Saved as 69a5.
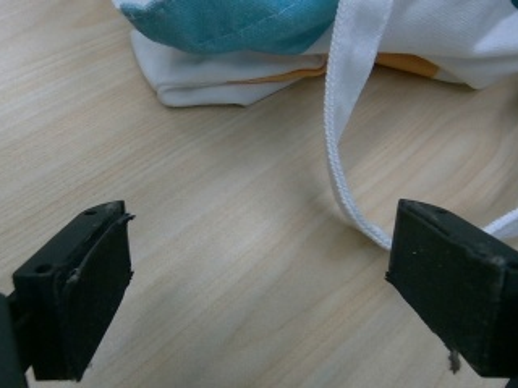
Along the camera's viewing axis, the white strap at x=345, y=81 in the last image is 4.8 inches out.
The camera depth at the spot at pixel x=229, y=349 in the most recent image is 4.6 inches.
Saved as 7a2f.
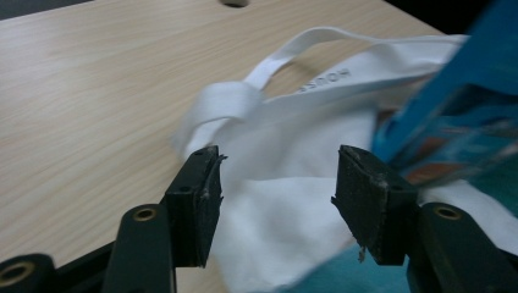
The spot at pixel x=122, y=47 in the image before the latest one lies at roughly 7.1 inches from the camera.
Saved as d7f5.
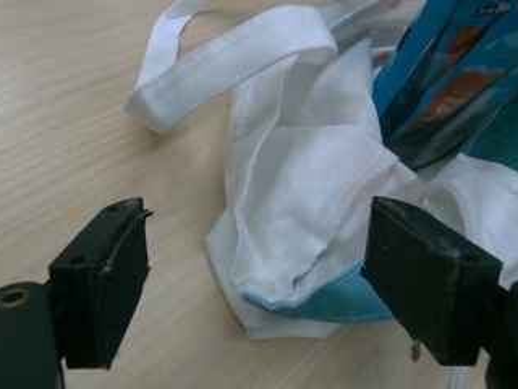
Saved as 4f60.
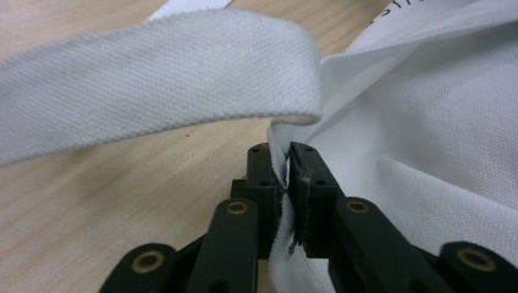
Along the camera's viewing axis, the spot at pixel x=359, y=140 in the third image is 6.5 inches out.
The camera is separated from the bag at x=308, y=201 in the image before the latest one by 6.3 inches.
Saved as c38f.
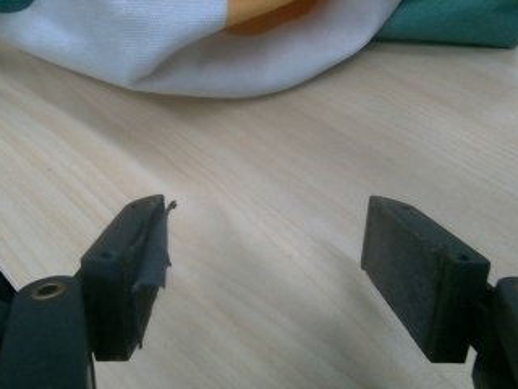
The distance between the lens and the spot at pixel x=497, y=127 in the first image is 7.4 inches.
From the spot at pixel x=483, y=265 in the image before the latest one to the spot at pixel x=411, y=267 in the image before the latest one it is 0.7 inches.
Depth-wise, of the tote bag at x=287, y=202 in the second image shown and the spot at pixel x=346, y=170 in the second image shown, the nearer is the spot at pixel x=346, y=170 in the second image shown.
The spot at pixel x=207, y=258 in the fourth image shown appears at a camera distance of 2.1 inches.
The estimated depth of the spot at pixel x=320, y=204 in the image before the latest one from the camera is 3.0 inches.
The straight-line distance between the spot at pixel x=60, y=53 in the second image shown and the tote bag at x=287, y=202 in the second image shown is 11.0 inches.
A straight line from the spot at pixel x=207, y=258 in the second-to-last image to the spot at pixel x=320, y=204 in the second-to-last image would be 1.5 inches long.
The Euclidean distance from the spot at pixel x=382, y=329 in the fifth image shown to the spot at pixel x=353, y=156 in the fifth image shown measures 2.6 inches.
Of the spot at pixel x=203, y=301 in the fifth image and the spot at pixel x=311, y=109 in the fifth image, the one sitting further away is the spot at pixel x=311, y=109 in the fifth image.
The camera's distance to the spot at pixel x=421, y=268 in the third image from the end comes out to 3.1 inches.
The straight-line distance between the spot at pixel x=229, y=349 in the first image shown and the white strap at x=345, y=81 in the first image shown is 3.9 inches.
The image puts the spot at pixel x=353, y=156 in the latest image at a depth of 5.8 inches.
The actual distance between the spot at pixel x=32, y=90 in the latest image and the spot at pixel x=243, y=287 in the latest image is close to 6.0 inches.
